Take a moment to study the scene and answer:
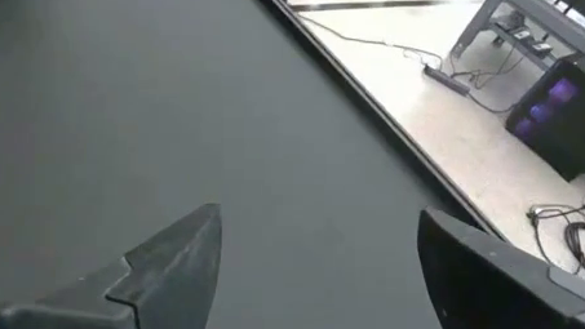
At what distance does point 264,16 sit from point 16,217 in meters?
0.468

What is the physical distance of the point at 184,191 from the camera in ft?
1.335

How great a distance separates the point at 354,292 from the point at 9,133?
14.00 inches

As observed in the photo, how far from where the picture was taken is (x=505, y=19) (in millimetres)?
2683

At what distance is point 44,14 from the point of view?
1.636 ft

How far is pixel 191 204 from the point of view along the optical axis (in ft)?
1.315

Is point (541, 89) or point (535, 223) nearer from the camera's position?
point (535, 223)

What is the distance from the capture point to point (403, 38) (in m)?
2.713

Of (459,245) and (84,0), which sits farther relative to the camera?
(84,0)

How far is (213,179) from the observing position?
42.8 centimetres

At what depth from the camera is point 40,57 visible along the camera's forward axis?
0.454 meters

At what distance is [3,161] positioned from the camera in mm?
363

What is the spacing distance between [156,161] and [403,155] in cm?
31.2

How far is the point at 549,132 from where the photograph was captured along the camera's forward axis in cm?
223.0

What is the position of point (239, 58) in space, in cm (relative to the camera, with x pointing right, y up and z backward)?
(-7.3, 14.6, -57.2)

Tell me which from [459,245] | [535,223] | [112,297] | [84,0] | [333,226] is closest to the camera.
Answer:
[112,297]

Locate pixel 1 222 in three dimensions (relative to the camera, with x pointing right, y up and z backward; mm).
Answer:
(-233, -47, -331)

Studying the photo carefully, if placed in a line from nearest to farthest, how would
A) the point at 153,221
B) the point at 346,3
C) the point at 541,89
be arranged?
the point at 153,221 < the point at 541,89 < the point at 346,3

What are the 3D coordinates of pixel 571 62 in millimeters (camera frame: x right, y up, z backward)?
(1381, 506, -2060)

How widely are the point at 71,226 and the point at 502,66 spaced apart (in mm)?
3105

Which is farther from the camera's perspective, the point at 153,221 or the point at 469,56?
the point at 469,56

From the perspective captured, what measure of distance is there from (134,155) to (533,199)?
2.101 meters

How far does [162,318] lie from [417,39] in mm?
2956
